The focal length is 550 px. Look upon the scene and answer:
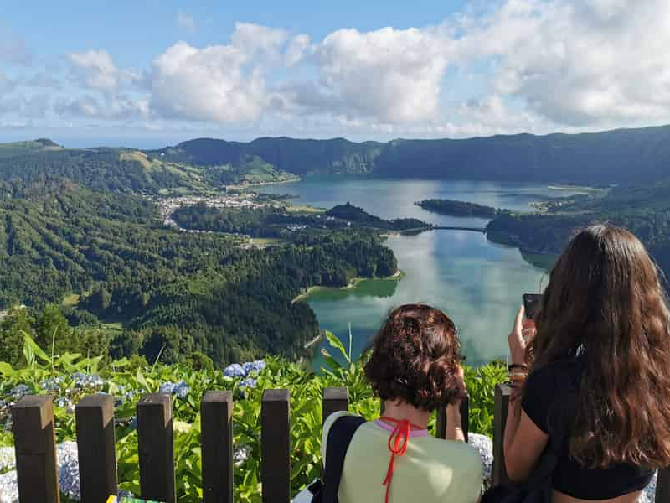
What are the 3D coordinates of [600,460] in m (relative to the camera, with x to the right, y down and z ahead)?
(0.58, 0.46, 1.19)

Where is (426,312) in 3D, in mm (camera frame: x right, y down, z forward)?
(215, 142, 1290)

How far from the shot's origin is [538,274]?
2578 inches

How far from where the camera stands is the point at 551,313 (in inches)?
50.1

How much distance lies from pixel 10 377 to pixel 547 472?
2146mm

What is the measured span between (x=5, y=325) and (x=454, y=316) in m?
37.3

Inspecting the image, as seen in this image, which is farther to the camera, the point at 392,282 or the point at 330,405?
the point at 392,282

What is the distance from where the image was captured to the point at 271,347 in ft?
166

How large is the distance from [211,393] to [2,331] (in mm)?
17835

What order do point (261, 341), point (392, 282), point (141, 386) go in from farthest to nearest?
point (392, 282)
point (261, 341)
point (141, 386)

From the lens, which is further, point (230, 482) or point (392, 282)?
point (392, 282)

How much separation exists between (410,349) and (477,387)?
3.56ft

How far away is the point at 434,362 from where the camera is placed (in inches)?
49.5

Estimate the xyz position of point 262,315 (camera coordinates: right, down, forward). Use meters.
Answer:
(-7.47, 6.63, 57.38)

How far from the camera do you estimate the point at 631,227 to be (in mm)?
73183

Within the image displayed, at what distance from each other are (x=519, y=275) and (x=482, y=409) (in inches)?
2588

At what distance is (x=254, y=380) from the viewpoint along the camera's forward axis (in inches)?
86.3

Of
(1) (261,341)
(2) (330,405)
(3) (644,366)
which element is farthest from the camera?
(1) (261,341)

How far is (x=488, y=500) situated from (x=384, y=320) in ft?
1.52

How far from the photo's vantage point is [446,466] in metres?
1.20

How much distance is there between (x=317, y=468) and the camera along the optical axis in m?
1.67

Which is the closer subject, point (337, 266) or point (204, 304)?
point (204, 304)

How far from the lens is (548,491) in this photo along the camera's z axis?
1217mm
